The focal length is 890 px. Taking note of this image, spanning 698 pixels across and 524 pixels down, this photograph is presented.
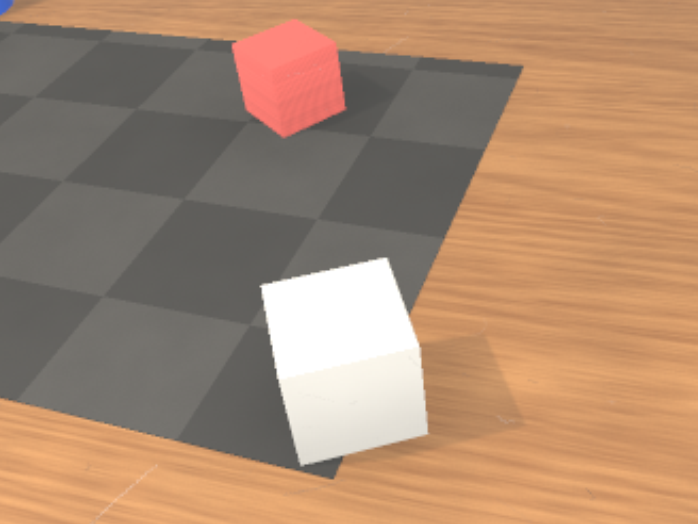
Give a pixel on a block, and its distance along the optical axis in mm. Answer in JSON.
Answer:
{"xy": [290, 77], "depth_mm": 367}

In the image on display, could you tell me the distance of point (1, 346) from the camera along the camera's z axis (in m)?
0.302

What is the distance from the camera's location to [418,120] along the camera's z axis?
14.91 inches

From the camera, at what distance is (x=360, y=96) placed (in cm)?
39.9

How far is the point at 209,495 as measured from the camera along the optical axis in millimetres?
246

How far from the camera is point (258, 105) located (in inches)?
15.25

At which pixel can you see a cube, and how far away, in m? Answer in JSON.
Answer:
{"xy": [345, 361], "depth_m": 0.227}

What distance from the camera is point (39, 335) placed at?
0.997ft
